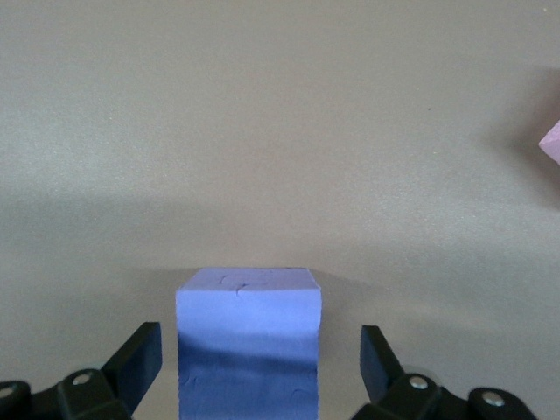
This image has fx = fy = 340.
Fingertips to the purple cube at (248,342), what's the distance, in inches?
0.9 inches
